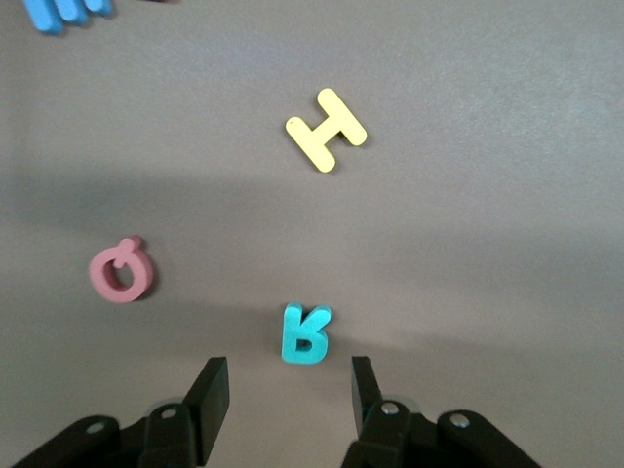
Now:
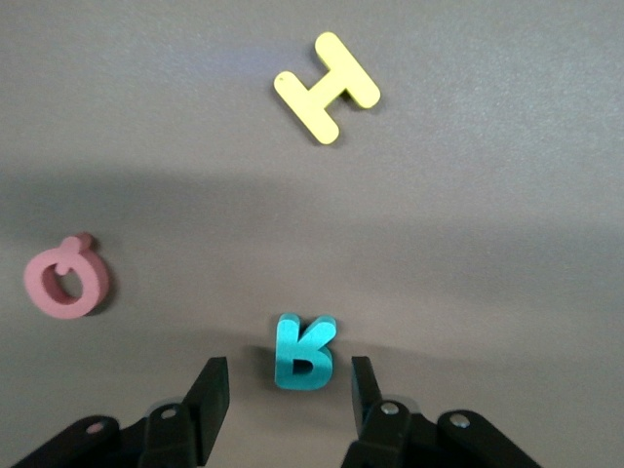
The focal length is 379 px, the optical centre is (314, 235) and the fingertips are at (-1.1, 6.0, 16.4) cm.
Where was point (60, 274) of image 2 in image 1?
[117, 267]
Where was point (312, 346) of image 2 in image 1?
[311, 329]
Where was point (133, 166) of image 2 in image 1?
[174, 184]
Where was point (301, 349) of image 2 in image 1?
[303, 331]
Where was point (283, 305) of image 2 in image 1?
[290, 295]
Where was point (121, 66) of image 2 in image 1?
[168, 108]
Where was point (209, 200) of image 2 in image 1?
[233, 212]
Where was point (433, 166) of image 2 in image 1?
[410, 189]
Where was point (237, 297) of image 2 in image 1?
[253, 289]
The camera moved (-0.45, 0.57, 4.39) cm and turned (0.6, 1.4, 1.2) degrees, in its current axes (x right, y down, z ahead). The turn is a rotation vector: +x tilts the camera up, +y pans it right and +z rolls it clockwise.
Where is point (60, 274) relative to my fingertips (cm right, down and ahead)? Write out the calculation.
In image 1: (117, 267)
Lens distortion: small
Without the rotation = (117, 267) rotated by (-0.6, -1.4, -1.2) degrees = (106, 276)
Shift in x = 106 − 60 = 46 px
Pixels from centre = 106 − 314 = -208 px
Depth = (focal length × move right − pixels from centre × move ahead) / shift = (379 × (-0.45) − (-208) × 4.39) / 46 = (-170.55 − (-913.12)) / 46 = 742.57 / 46 = 16.1 cm
Right of the camera = (x − centre x) × depth / focal length = (60 − 314) × 16.1 / 379 = -10.8 cm
Down from the camera = (y − centre y) × depth / focal length = (274 − 235) × 16.1 / 379 = 1.7 cm
From the fingertips = (right, down, depth) − fingertips = (-10.8, 1.7, 16.1) − (-1.1, 6.0, 16.4) = (-9.7, -4.3, -0.3) cm
Between the fingers? no
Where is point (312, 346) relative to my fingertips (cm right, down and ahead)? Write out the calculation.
In image 1: (311, 329)
Lens distortion: small, but the parallax is too slight for a reliable depth
Depth ≈ 16.3 cm
Right of the camera = (x − centre x) × depth / focal length = (312 − 314) × 16.3 / 379 = -0.1 cm
Down from the camera = (y − centre y) × depth / focal length = (346 − 235) × 16.3 / 379 = 4.8 cm
From the fingertips = (right, down, depth) − fingertips = (-0.1, 4.8, 16.3) − (-1.1, 6.0, 16.4) = (1.0, -1.2, -0.1) cm
Between the fingers? maybe
